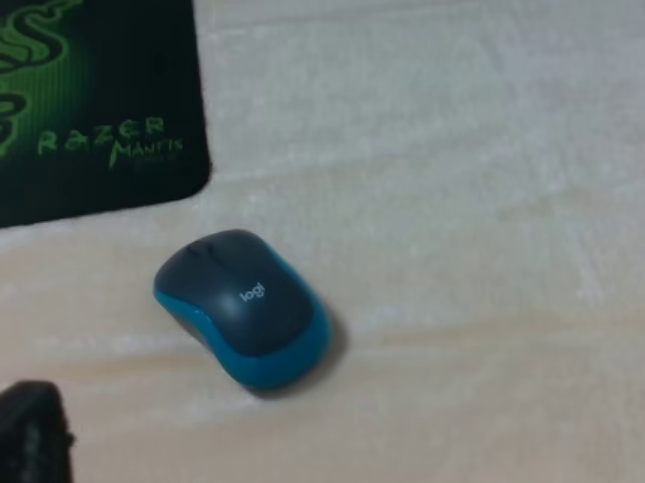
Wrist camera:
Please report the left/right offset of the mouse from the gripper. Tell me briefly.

7.1 centimeters to the left or so.

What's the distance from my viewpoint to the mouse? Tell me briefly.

40.2 centimeters.

